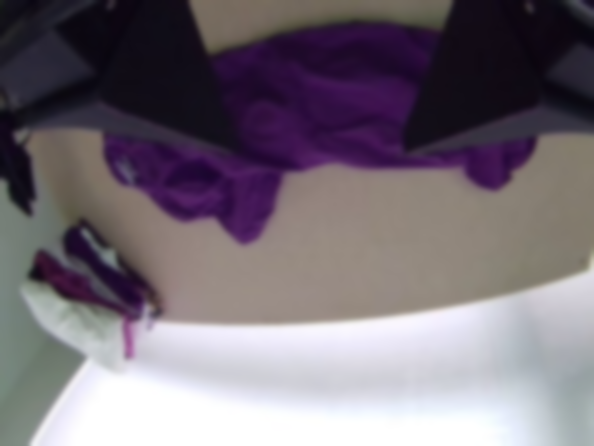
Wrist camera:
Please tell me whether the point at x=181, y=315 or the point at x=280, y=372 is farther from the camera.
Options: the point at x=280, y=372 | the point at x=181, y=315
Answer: the point at x=181, y=315
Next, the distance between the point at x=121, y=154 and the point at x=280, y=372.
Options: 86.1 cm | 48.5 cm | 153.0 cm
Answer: 48.5 cm
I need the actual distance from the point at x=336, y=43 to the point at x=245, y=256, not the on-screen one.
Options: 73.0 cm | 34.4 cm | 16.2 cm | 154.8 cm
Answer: 34.4 cm
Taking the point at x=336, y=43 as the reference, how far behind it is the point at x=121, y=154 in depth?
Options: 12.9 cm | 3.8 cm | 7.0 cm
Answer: 12.9 cm
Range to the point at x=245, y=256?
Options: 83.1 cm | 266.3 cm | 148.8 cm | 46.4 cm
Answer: 46.4 cm
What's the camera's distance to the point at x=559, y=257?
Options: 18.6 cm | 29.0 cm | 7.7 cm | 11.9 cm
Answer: 29.0 cm
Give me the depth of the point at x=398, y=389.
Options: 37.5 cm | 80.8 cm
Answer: 37.5 cm
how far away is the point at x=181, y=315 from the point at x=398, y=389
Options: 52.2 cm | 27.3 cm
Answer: 52.2 cm
